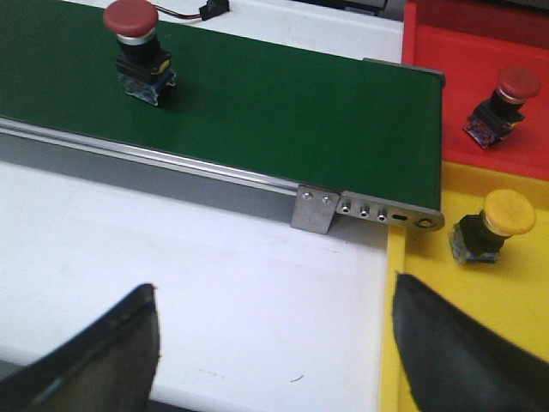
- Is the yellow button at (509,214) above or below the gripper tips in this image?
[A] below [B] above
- B
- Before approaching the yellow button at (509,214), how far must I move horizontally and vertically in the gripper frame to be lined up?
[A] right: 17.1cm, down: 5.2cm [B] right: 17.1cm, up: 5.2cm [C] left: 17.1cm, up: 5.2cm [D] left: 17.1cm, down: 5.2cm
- A
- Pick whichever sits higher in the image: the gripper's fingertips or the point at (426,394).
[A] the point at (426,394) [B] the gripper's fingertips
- B
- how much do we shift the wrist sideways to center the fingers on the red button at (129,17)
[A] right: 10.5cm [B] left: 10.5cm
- B
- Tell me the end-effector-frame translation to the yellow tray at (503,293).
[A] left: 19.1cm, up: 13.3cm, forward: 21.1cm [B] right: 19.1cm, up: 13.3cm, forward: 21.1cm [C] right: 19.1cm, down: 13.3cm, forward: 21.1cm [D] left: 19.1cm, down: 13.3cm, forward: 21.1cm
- C
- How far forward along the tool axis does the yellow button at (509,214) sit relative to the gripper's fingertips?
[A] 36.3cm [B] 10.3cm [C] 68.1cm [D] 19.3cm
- D
